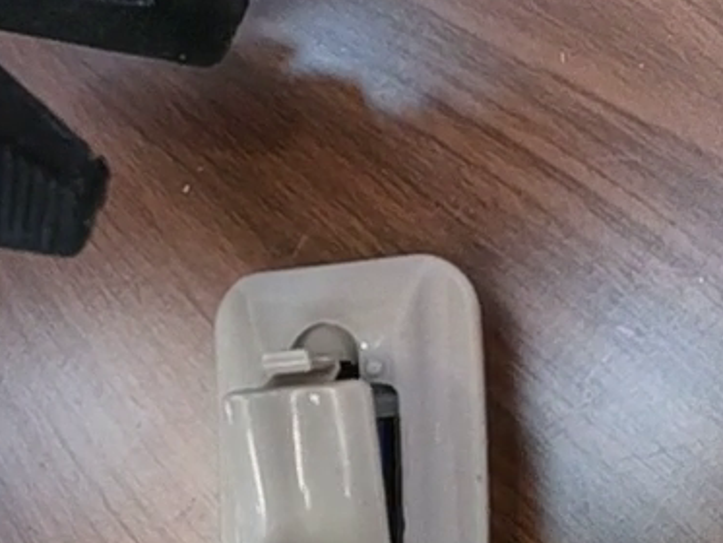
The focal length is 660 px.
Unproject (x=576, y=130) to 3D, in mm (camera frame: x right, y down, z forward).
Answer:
(44, -28, 126)

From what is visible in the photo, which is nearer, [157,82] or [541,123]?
[541,123]

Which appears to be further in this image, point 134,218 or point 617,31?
point 134,218

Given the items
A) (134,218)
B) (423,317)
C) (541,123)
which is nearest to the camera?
(423,317)

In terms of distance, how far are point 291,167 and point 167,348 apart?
1.90 inches

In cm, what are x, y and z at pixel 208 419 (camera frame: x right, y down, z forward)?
(-3.2, 3.2, 13.5)

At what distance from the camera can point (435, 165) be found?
13.2 cm

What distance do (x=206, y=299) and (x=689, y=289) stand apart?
9.9 centimetres

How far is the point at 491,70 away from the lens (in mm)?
133

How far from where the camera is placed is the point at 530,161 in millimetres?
127

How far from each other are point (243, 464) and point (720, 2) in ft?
0.435

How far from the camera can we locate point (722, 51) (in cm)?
12.0

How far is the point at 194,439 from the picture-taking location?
0.442 ft

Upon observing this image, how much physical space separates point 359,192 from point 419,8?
4.5 centimetres

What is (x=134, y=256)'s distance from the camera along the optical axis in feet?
0.482

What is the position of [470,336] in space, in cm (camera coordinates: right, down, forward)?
(1.8, 1.1, 10.9)

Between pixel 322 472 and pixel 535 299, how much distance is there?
0.053m

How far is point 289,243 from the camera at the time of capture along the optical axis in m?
0.137

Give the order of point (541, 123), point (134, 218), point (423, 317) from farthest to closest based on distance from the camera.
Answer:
point (134, 218) > point (541, 123) > point (423, 317)

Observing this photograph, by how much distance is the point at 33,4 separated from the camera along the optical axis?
9.8 centimetres

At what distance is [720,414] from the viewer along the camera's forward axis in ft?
0.358

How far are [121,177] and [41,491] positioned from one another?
8.1 cm

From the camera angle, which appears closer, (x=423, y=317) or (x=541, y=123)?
(x=423, y=317)
